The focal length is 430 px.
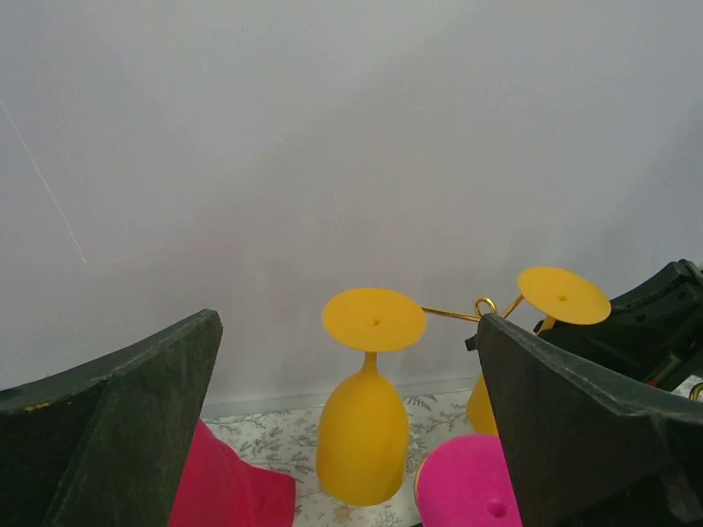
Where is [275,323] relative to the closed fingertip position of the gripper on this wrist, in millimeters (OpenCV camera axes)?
(-97, 50, 394)

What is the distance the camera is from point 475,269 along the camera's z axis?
557 mm

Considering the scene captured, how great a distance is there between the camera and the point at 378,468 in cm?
33.9

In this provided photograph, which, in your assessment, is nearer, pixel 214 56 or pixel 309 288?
pixel 214 56

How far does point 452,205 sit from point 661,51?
27.1cm

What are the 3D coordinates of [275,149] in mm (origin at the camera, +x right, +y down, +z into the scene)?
(-79, -120, 426)

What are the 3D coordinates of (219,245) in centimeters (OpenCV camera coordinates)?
(-14.9, -2.7, 47.1)

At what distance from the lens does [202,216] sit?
17.68 inches

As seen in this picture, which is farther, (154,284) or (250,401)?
(250,401)

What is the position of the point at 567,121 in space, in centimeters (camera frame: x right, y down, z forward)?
(23.7, -16.5, 47.0)

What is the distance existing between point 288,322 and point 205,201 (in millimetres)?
186

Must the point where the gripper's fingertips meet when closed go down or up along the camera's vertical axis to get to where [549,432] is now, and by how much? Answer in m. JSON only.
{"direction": "down", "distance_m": 0.018}

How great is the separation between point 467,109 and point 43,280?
48.6cm

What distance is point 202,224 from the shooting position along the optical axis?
45.4 cm

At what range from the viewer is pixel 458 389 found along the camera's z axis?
638 millimetres

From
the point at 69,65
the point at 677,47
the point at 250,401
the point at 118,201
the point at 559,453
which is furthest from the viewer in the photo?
the point at 250,401

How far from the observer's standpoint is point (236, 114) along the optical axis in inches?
15.83

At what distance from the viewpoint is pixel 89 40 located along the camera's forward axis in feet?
1.15

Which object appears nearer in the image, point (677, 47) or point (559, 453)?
point (559, 453)

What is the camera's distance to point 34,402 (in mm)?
71

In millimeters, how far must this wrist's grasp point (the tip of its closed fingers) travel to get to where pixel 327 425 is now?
233

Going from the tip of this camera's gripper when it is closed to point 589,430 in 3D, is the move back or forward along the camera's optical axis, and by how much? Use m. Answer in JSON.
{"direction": "back", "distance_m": 0.069}

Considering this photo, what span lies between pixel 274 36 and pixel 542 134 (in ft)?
0.99

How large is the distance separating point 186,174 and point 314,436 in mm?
358

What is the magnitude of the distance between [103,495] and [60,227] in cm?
43.4

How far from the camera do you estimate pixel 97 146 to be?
39.4 cm

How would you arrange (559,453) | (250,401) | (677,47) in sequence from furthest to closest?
(250,401) > (677,47) > (559,453)
